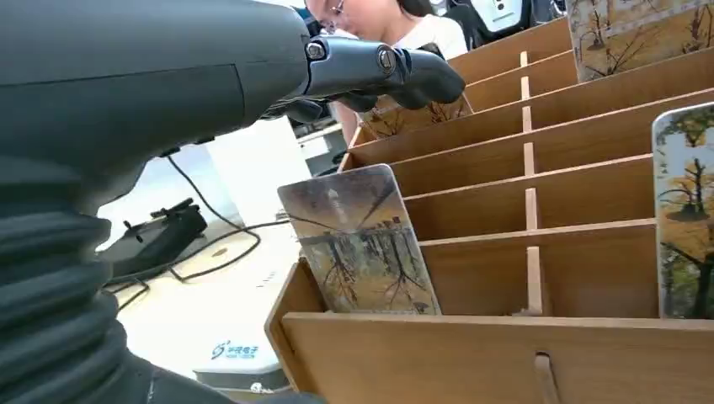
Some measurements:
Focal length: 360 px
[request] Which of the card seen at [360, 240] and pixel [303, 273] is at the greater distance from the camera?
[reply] pixel [303, 273]
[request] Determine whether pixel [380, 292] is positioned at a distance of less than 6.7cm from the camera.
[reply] no
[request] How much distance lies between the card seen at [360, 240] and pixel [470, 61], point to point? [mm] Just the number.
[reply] 118
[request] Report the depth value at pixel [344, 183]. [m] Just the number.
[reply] 0.13
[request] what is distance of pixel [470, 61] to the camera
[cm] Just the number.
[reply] 19
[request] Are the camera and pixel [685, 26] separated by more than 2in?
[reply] yes
